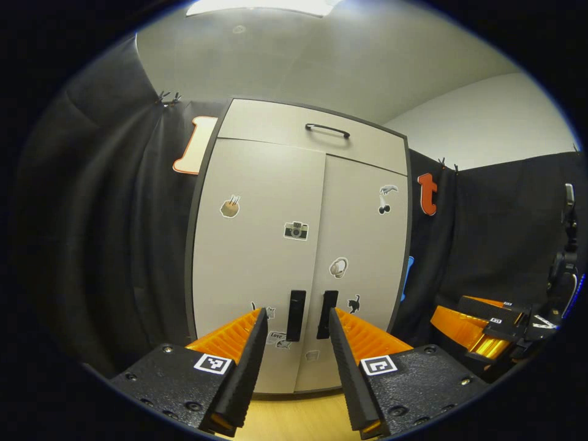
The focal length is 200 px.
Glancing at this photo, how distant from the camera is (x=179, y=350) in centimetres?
6.0

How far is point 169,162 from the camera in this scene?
233 mm

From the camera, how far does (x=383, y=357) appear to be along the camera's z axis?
0.059m

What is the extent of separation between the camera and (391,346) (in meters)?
0.074

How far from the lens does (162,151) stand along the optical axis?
0.206m

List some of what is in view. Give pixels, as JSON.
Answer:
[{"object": "curved black handle", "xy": [327, 129]}]

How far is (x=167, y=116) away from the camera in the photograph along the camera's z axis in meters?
0.180

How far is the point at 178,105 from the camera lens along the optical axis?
19.3 centimetres
